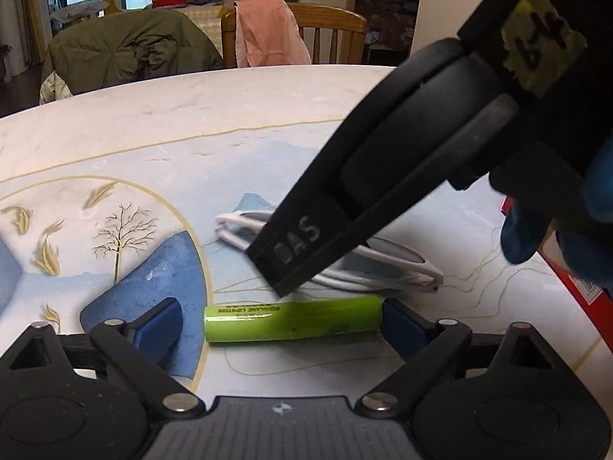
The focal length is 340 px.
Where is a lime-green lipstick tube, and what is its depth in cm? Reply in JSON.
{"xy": [285, 320], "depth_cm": 14.3}
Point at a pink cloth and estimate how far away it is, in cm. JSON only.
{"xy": [267, 32], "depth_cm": 87.1}
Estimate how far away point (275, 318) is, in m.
0.143
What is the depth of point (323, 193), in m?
0.073
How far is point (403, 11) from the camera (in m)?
3.092
